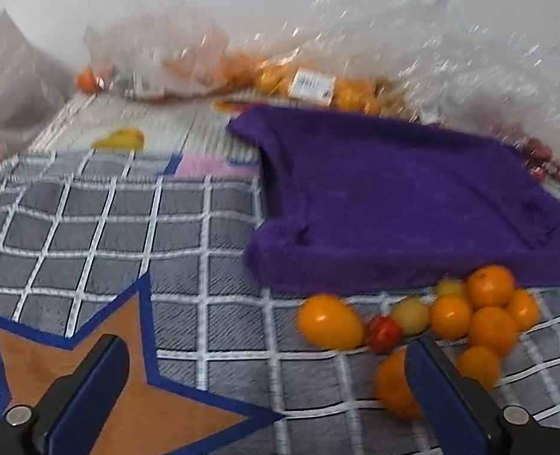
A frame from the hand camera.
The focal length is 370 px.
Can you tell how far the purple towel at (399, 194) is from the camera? 34.0 cm.
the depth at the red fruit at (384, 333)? 21.2 cm.
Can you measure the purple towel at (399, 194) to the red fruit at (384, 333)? 16.8 cm.
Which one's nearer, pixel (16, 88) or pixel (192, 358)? Pixel (192, 358).
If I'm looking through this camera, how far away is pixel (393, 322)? 21.7 cm.
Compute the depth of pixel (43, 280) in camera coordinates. 21.5 cm.
